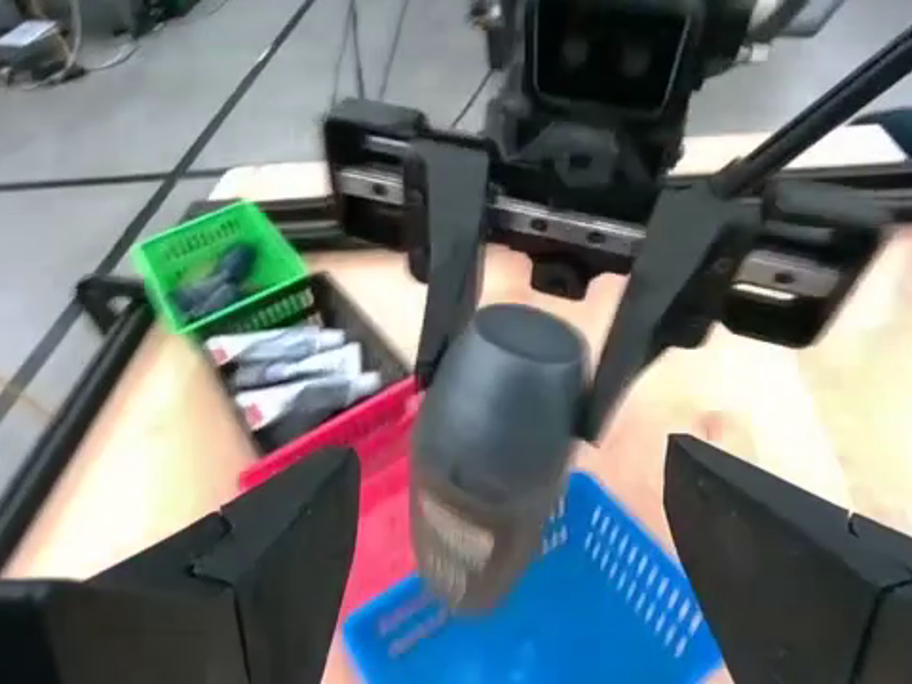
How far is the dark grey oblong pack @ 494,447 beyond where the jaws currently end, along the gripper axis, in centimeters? Approximately 2.9 cm.
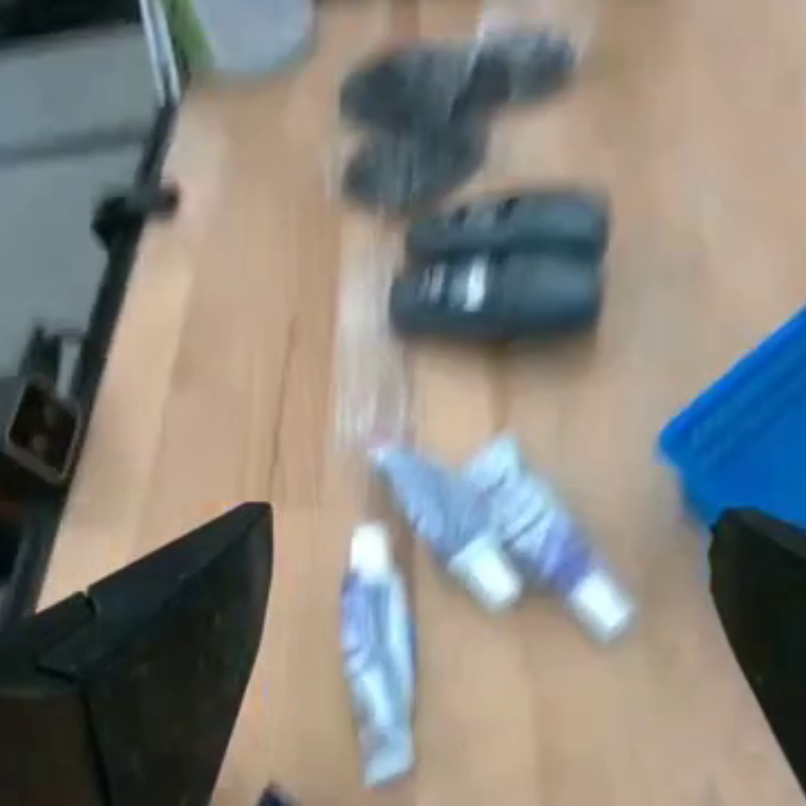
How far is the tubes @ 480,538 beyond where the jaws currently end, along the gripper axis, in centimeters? Approximately 17.7 cm.
